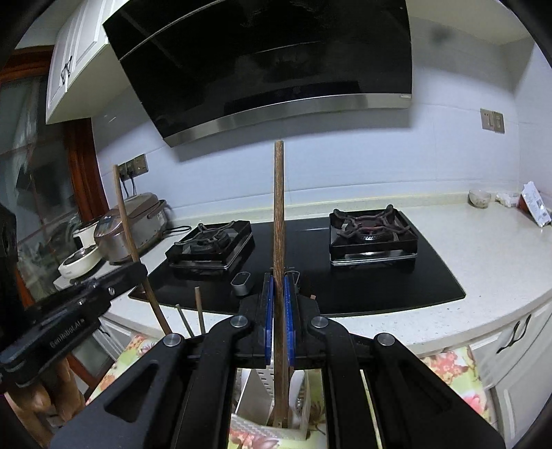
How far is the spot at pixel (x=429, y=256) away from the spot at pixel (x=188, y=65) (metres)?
0.853
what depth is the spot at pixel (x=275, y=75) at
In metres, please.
0.505
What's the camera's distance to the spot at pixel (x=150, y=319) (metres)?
0.380
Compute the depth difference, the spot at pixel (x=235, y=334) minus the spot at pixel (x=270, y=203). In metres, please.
-0.774
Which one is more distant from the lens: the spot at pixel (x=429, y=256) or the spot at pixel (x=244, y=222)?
spot at pixel (x=244, y=222)
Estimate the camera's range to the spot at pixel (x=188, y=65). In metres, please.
0.473
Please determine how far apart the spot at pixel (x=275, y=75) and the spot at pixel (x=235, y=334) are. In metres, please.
0.653
